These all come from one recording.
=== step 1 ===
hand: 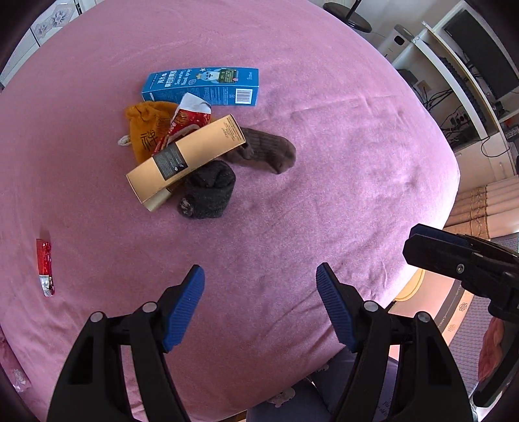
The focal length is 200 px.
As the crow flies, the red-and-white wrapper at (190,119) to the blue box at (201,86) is 6 cm.
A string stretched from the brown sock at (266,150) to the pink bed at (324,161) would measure 8 cm.
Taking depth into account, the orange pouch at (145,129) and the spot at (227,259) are 17 cm apart.
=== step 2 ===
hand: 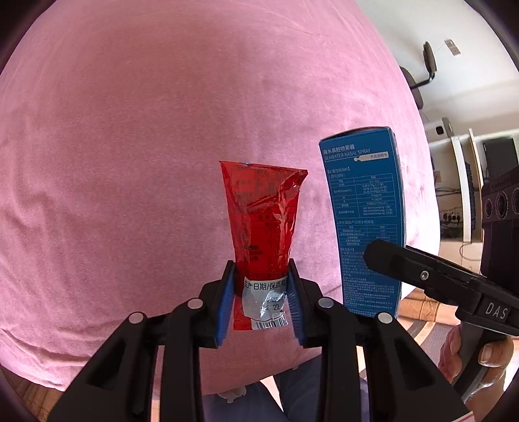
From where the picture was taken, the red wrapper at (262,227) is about 11 cm away.
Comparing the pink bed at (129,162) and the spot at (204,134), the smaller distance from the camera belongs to the pink bed at (129,162).
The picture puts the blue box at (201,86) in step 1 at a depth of 19 cm.
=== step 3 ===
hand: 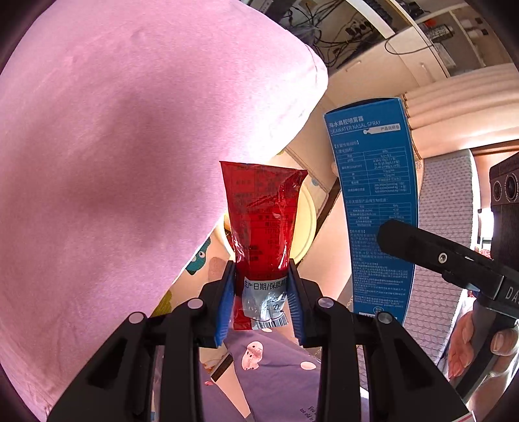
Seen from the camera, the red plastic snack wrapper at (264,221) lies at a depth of 10 cm.
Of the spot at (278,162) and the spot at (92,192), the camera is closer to the spot at (92,192).
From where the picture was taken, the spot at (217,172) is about 21 cm away.
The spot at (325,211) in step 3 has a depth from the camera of 90 cm.
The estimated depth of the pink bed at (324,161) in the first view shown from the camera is 25 cm.
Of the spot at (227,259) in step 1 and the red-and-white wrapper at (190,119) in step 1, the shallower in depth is the red-and-white wrapper at (190,119) in step 1.
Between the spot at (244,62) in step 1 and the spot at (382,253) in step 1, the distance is 36 cm.
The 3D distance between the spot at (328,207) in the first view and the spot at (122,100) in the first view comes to 34 cm.
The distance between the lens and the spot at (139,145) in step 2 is 17 cm.
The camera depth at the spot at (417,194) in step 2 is 40 cm.
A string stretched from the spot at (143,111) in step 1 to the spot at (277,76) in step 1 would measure 21 cm.
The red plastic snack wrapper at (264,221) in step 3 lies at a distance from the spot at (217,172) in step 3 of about 13 cm.
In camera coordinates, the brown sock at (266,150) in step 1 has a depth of 22 cm.
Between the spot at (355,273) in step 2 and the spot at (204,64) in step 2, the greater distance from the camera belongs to the spot at (204,64) in step 2.
